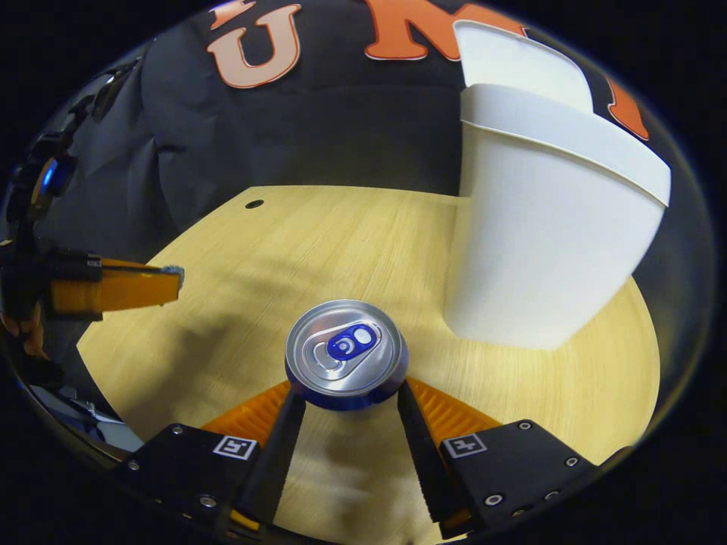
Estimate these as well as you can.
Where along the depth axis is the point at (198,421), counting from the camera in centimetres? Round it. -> 15 centimeters
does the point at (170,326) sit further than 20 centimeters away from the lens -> Yes
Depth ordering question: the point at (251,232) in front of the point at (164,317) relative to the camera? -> No
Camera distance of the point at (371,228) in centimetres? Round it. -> 40 centimeters
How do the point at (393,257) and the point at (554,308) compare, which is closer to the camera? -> The point at (554,308)
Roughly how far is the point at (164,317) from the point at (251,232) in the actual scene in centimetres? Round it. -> 24 centimeters
